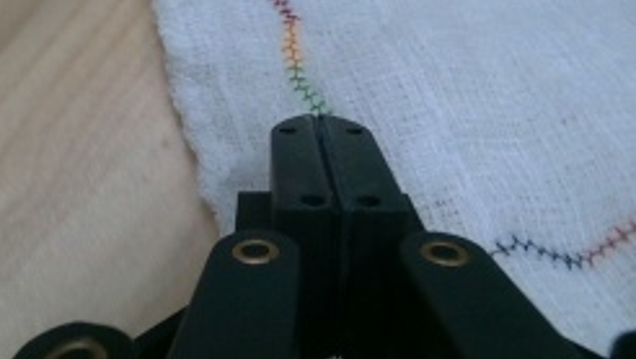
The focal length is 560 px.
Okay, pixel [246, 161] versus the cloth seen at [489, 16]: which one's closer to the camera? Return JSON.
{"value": "pixel [246, 161]"}
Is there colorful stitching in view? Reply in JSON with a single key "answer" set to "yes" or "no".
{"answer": "yes"}
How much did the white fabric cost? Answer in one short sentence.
The photo can't show how much the fabric cost.
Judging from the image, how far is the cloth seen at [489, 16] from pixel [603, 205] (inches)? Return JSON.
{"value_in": 1.9}
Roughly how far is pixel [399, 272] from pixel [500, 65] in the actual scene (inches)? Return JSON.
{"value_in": 2.4}
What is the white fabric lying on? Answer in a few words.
a light wooden surface
